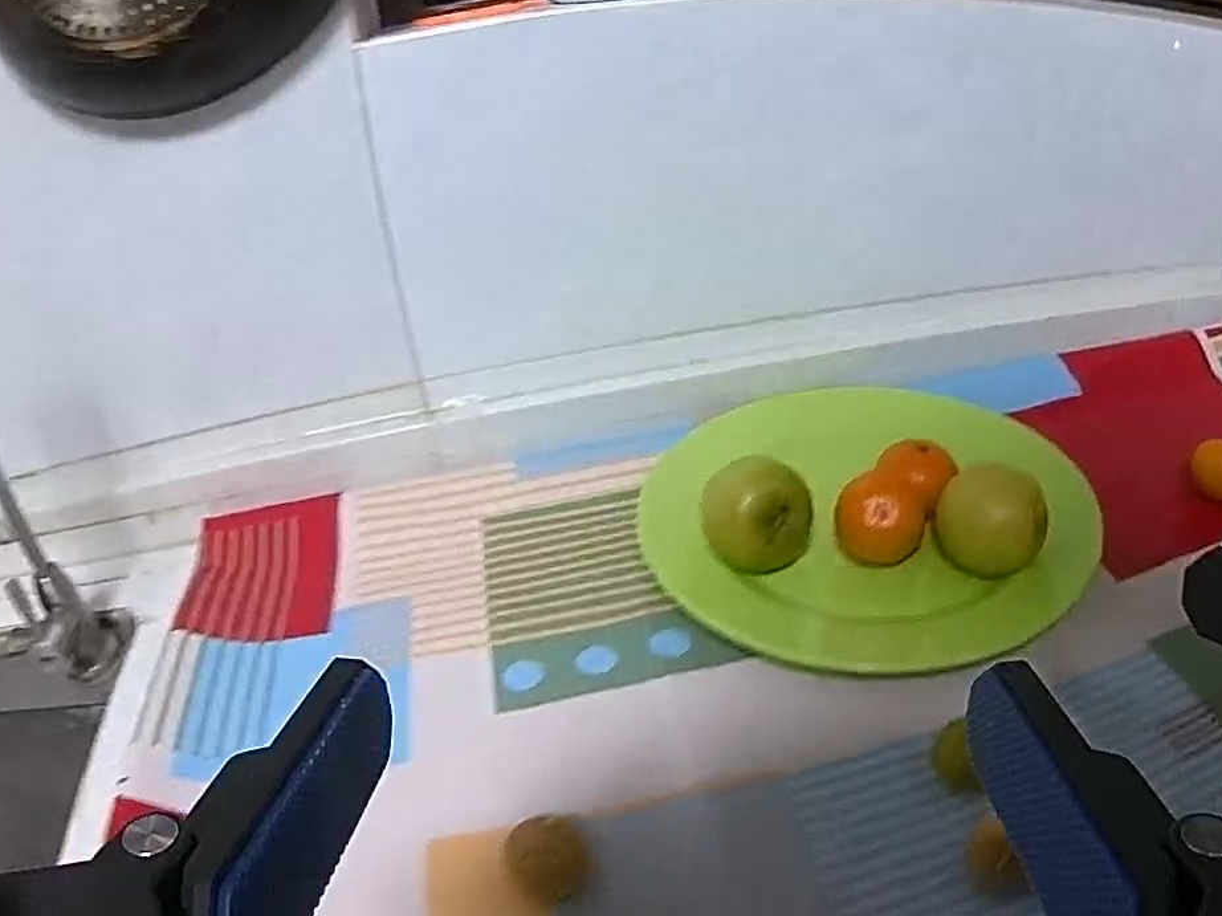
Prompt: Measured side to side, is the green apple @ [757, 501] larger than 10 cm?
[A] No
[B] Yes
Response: [A]

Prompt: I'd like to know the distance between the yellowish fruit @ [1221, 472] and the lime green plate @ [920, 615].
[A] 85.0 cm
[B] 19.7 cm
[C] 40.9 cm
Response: [B]

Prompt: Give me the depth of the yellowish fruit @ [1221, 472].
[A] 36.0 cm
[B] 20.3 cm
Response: [A]

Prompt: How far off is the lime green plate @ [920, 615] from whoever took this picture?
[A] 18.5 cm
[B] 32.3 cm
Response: [B]

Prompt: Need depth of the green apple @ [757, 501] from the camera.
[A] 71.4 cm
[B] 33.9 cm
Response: [B]

